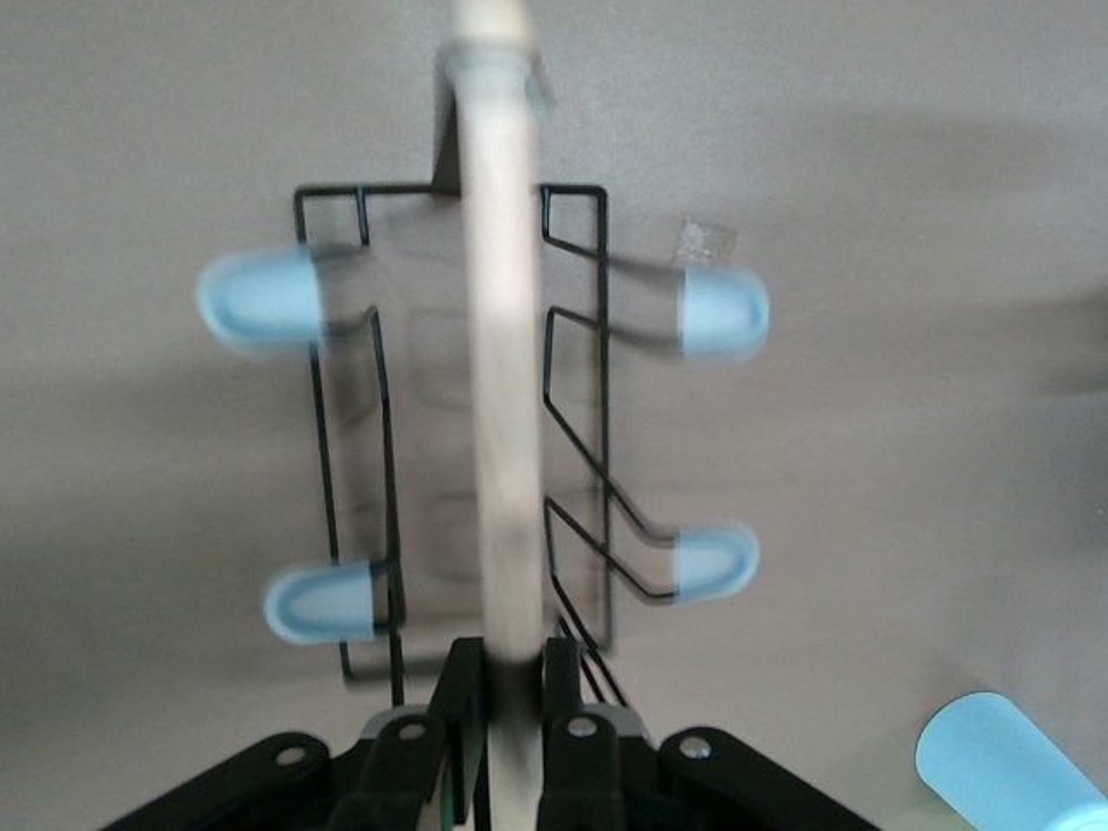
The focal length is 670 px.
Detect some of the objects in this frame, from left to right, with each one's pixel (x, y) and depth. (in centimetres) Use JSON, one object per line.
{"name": "light blue cup", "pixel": [260, 298], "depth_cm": 14.1}
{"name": "light blue cup", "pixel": [334, 605], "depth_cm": 16.3}
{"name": "black wire rack", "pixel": [610, 499], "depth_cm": 34.2}
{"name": "light blue cup", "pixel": [708, 561], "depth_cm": 18.2}
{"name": "light blue cup", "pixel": [721, 314], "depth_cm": 16.4}
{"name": "light blue cup", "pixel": [980, 753], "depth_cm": 39.2}

